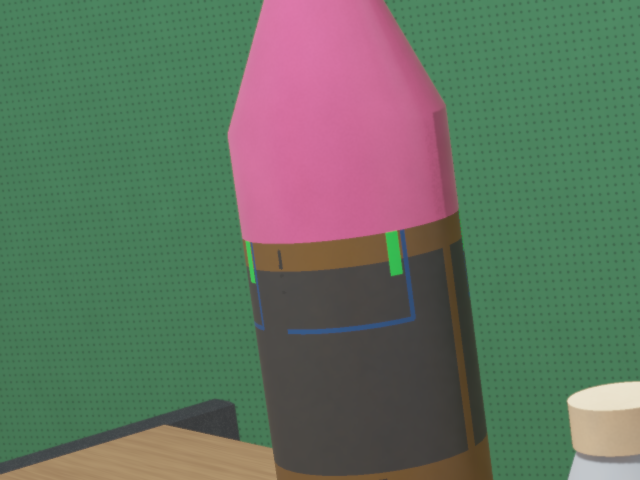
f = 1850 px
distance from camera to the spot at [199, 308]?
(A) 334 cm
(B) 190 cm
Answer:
(A) 334 cm
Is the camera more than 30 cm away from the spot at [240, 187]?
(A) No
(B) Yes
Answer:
(B) Yes
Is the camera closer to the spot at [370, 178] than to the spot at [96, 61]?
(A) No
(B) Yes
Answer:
(B) Yes
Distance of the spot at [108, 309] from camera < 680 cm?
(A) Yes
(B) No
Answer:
(A) Yes
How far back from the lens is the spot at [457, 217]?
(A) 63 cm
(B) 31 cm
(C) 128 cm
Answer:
(A) 63 cm
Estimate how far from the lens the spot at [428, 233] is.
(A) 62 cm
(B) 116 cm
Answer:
(A) 62 cm
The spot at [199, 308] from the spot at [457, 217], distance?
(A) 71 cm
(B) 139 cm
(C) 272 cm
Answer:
(C) 272 cm
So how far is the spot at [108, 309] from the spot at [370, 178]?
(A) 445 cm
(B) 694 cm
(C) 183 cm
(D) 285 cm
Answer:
(D) 285 cm
